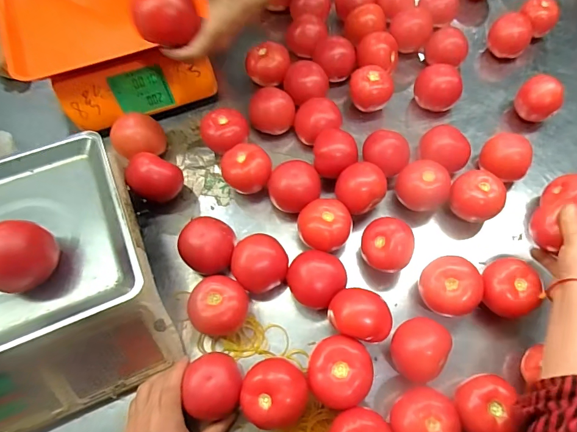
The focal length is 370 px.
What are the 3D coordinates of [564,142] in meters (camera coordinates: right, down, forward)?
(0.479, -0.127, 0.614)

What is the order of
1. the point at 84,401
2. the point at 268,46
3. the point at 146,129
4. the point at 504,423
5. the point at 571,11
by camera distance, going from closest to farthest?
1. the point at 504,423
2. the point at 84,401
3. the point at 146,129
4. the point at 268,46
5. the point at 571,11

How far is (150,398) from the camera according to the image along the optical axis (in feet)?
1.41

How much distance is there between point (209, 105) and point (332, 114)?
231 mm

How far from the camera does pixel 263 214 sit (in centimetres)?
58.8

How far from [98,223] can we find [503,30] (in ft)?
2.43

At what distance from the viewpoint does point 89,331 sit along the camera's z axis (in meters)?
0.43

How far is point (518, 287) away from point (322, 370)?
26.7cm

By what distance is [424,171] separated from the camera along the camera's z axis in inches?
20.51

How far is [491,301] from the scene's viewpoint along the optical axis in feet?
1.49

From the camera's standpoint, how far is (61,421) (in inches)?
18.32

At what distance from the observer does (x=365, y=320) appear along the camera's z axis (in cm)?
43.2

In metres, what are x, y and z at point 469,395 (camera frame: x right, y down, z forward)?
(0.207, 0.206, 0.398)

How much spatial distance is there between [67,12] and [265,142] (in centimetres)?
35.3

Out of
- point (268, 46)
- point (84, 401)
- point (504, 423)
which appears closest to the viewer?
point (504, 423)

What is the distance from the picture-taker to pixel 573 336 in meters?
0.36

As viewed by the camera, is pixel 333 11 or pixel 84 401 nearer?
pixel 84 401

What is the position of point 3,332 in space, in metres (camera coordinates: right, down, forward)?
(-0.296, 0.124, 0.414)

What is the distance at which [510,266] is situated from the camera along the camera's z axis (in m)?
0.46

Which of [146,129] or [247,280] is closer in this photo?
[247,280]

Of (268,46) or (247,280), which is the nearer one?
(247,280)

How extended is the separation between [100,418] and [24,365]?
4.17 inches

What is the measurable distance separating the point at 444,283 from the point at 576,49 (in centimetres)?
60.0
